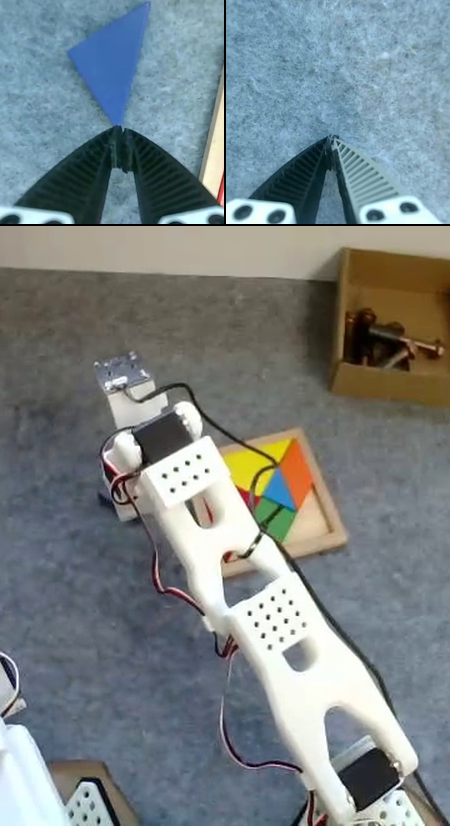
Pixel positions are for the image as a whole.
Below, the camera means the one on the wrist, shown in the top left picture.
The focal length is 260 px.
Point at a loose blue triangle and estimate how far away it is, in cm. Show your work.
Location: (111, 59)
Endpoints: (71, 47), (136, 64)
Apparent size = sqrt((136 - 71)^2 + (64 - 47)^2) = 67 px
Actual size ≈ 3.4 cm
Depth = focal length * actual size / apparent size = 260 * 3.4 / 67 = 13.2 cm
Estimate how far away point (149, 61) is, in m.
0.136
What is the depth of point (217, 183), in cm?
13.9
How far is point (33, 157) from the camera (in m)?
0.150
